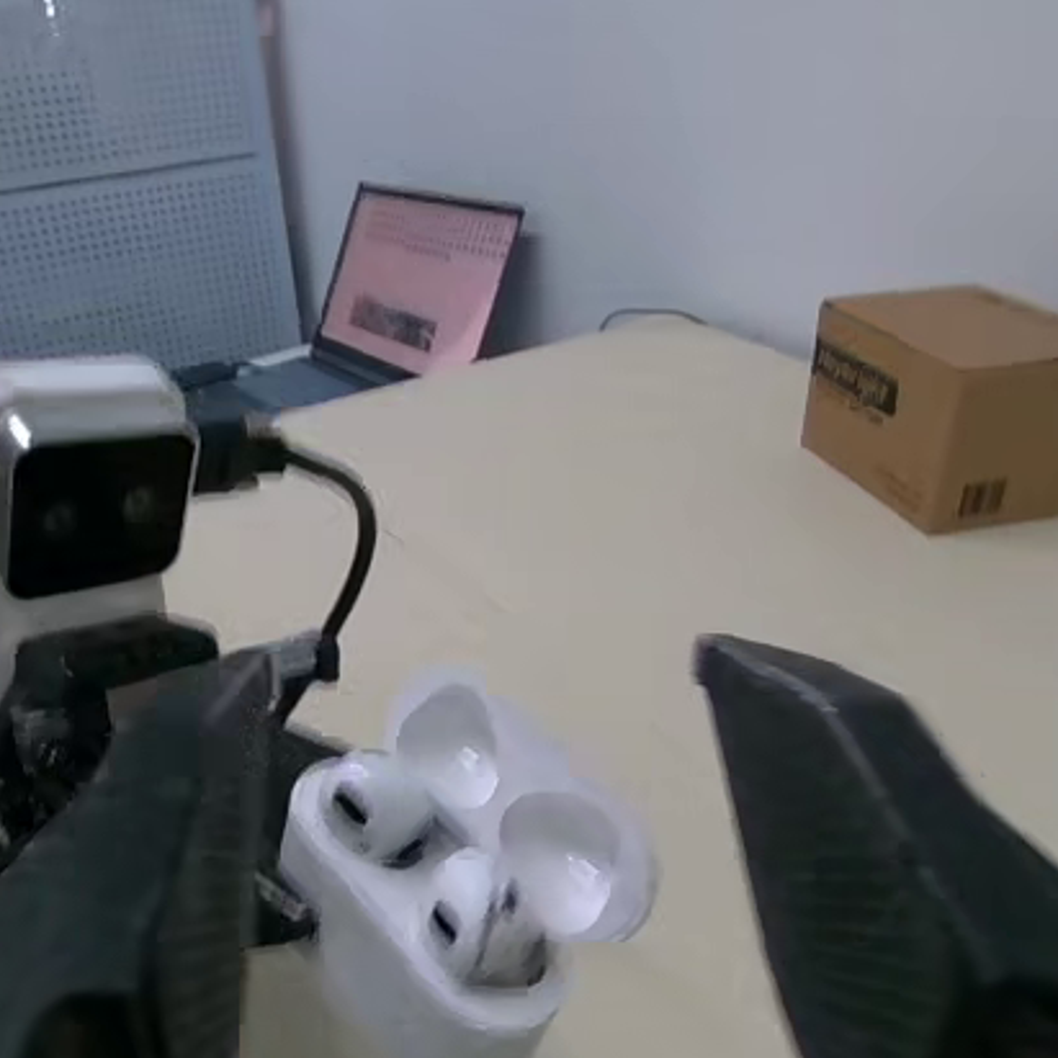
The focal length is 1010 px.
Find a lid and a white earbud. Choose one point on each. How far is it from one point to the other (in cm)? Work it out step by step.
Lid: at (567, 840), depth ≈ 14.0 cm
White earbud: at (487, 938), depth ≈ 12.8 cm
Difference across the image ≈ 1.5 cm
Depth difference = 14.0 - 12.8 = 1.2 cm
Distance = √(difference across the image² + depth difference²) = √(1.5² + 1.2²) = 1.9 cm
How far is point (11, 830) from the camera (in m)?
0.229
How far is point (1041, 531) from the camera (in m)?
0.531
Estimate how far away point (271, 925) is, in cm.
16.0
